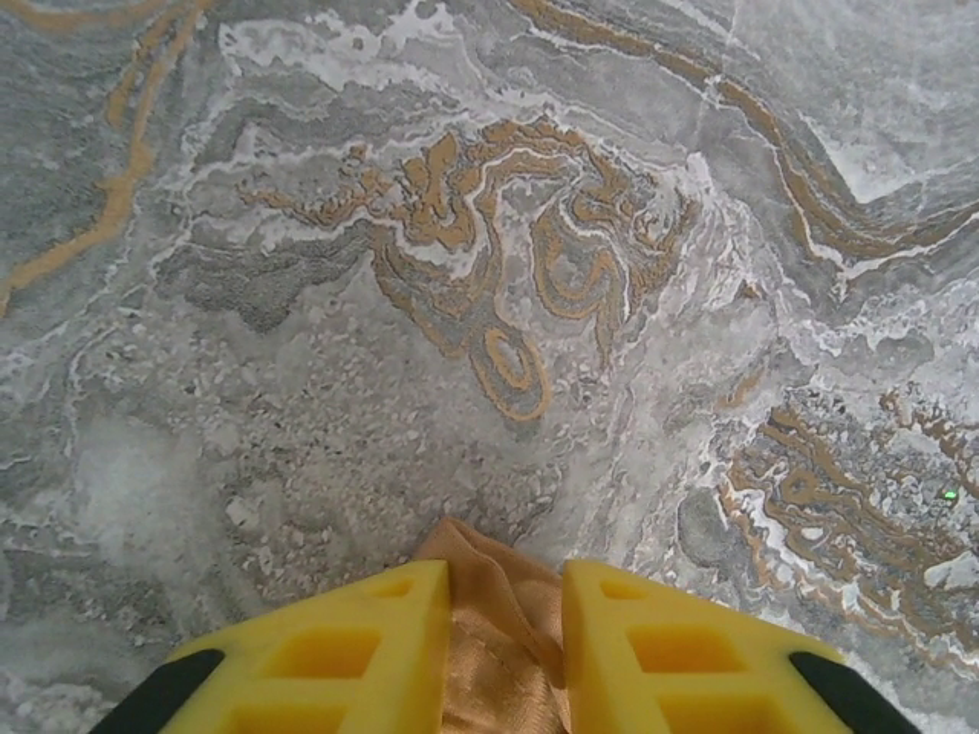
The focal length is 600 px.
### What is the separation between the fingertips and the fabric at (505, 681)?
Approximately 14 mm.

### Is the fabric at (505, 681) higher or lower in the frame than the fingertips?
Lower.

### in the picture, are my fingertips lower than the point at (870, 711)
No.

